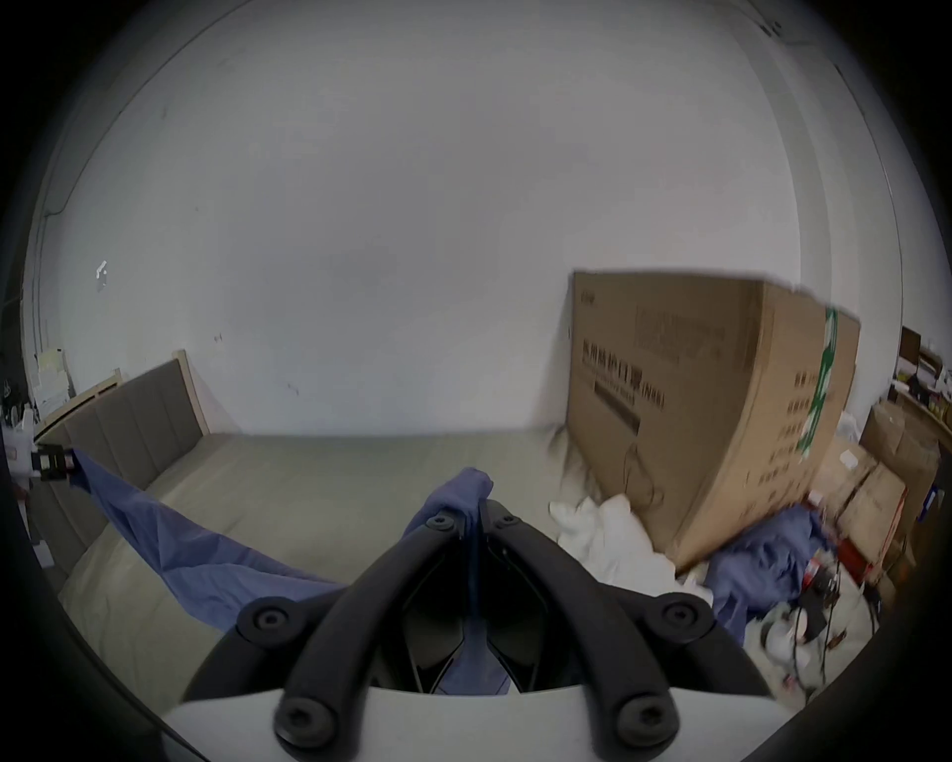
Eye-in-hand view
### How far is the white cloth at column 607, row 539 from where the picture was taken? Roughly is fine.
41 cm

